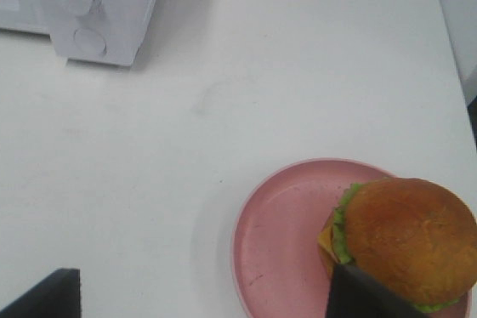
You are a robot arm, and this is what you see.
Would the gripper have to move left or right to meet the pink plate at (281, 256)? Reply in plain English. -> From the hand's current position, the pink plate at (281, 256) is to the right.
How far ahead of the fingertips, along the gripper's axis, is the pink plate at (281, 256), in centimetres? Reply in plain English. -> To be level with the pink plate at (281, 256), the gripper must still advance 25.1 centimetres.
